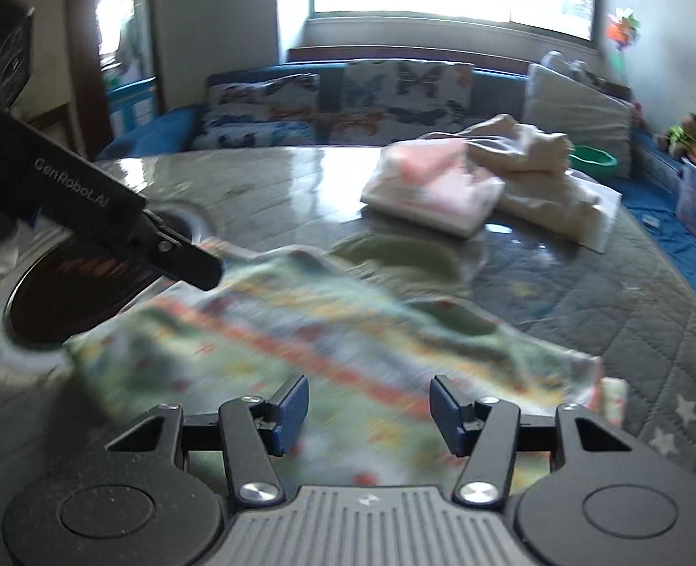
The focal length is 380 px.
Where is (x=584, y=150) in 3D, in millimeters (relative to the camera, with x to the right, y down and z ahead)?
(1039, -598, 1349)

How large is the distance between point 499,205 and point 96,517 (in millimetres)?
402

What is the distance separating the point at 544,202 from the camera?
344mm

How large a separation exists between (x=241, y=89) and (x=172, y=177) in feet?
4.811

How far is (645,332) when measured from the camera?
21.8 cm

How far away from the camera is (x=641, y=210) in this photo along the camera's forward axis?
1.065m

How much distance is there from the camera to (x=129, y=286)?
0.959ft

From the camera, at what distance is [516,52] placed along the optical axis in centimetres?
196.4

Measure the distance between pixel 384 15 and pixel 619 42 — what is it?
1513mm

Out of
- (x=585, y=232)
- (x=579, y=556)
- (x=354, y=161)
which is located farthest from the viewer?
(x=354, y=161)

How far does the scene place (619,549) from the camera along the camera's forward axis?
33 mm

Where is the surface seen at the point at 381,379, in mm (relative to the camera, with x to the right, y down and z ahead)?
(16, 48, 179)

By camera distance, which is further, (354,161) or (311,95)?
(311,95)

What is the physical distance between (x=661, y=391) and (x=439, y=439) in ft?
0.548

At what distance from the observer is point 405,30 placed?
2.026 meters

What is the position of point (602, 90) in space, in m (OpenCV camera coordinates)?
(1.390, -1.088, 1.514)

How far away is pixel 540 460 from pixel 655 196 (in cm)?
169.9

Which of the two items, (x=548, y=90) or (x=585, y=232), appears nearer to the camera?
(x=585, y=232)

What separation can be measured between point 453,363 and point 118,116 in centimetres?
362.7

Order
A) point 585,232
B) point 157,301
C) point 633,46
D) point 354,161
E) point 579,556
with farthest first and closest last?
1. point 633,46
2. point 354,161
3. point 585,232
4. point 157,301
5. point 579,556

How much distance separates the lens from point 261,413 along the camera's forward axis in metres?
0.091

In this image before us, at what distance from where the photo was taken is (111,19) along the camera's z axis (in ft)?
8.564

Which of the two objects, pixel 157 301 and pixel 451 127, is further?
pixel 451 127
